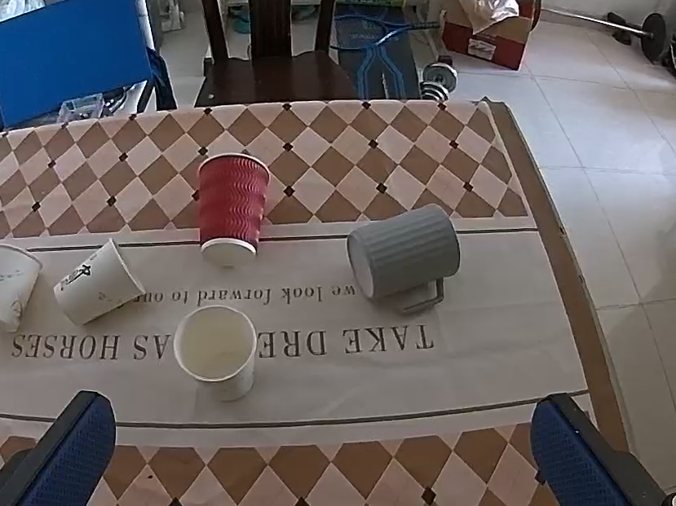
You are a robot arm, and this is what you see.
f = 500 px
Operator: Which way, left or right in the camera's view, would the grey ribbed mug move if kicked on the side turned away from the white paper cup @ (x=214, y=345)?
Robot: Left
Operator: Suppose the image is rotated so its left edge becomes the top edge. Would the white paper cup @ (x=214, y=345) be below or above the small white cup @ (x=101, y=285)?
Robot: Below
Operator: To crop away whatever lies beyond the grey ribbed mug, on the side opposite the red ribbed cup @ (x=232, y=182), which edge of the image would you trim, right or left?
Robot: Right
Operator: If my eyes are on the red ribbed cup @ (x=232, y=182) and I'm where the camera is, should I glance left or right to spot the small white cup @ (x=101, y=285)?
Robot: Left
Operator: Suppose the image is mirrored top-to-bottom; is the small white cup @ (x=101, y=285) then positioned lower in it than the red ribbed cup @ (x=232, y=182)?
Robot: No
